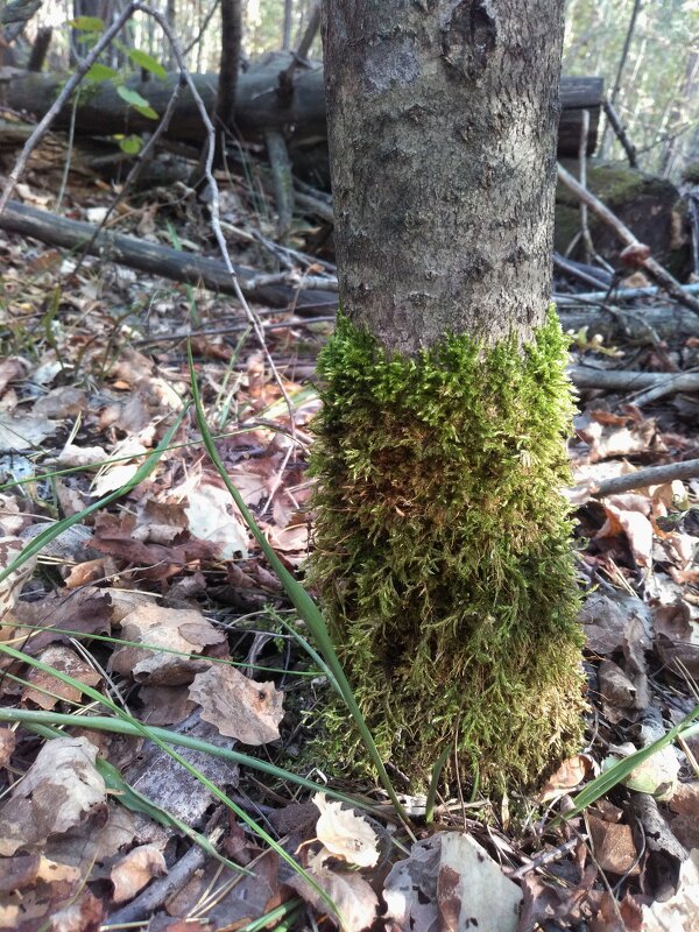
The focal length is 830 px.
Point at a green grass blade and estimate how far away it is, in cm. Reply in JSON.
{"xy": [296, 601], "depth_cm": 34.3}
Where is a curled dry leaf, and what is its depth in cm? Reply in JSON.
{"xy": [163, 636], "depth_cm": 50.3}
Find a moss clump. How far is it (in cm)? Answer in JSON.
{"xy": [450, 552], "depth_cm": 41.6}
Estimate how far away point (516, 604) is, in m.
0.423
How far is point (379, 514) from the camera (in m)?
0.423
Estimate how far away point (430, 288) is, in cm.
40.5
